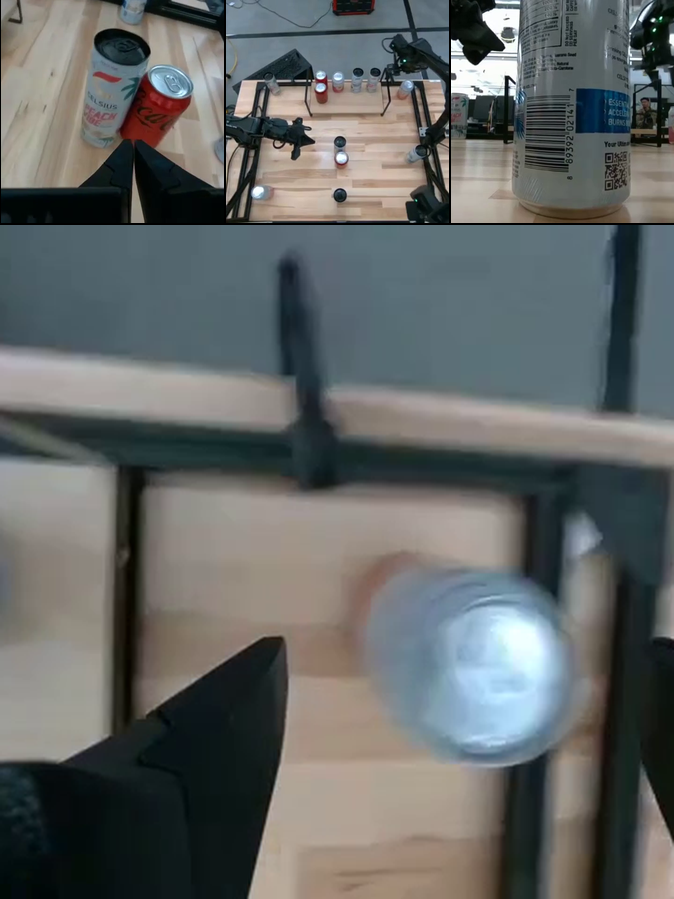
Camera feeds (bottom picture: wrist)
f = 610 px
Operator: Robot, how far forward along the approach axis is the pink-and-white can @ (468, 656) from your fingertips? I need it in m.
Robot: 0.071 meters
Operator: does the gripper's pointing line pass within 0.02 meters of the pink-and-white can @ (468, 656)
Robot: no
